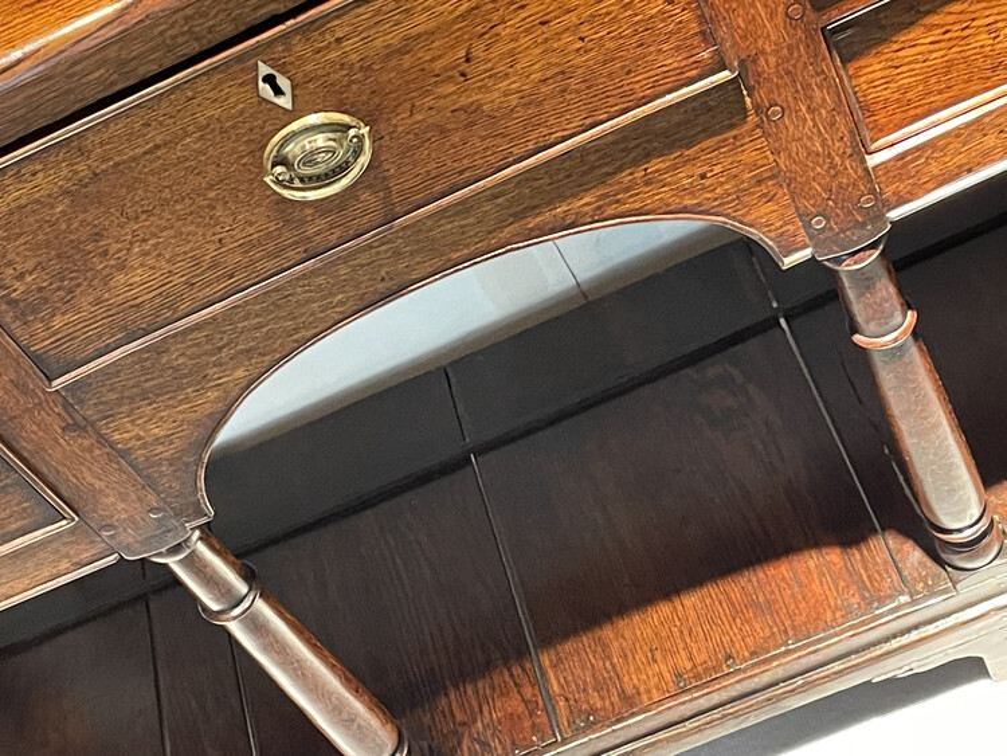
(1) Need the wooden plank seen at (411, 254)'s length. Give it in cm. A rough figure will do. Number only.
Solution: 51
(2) I'm curious how wide the brass oval drawer pull seen at (317, 156) is. Give it in cm. A rough figure will do. Number only.
Solution: 7
